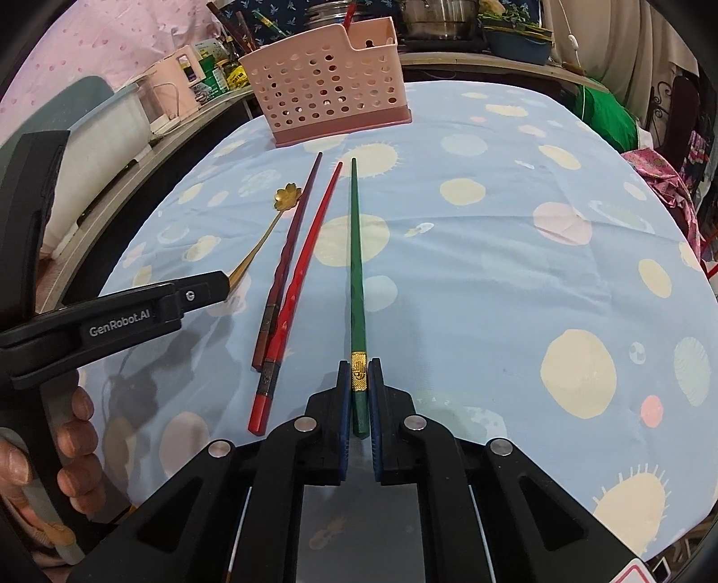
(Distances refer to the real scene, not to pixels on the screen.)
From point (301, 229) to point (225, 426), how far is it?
145 millimetres

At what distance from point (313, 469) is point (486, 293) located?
0.12 metres

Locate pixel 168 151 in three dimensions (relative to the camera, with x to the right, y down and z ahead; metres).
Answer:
(-0.362, -0.282, 0.373)

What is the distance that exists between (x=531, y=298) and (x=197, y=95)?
3.567 ft

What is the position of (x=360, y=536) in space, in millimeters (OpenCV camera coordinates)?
(0, 98, 86)

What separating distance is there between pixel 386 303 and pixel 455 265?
45 millimetres

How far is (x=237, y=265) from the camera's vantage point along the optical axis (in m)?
0.20

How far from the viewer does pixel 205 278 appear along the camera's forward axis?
0.14m

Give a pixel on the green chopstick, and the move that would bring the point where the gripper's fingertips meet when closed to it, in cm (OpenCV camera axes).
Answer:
(356, 269), offset (-0.4, -5.5, 3.4)

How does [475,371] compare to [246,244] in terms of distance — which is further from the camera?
[246,244]

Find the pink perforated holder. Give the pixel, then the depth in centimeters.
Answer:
(330, 97), 25.9 centimeters

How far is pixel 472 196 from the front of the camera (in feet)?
0.60

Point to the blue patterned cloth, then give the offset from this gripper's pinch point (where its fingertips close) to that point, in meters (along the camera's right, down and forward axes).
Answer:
(516, 269), offset (0.088, -0.055, 0.011)

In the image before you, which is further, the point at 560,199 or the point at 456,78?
the point at 456,78

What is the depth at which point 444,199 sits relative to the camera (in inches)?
7.31

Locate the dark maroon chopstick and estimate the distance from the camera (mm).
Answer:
(292, 242), 191 mm

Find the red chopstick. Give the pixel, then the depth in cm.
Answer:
(298, 275), 17.0 cm

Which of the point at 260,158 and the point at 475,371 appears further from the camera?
the point at 260,158

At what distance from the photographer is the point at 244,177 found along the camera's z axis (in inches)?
11.44

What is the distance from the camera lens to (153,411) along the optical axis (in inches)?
5.48

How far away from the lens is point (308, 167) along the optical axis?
10.24 inches

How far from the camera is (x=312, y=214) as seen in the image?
0.686 ft
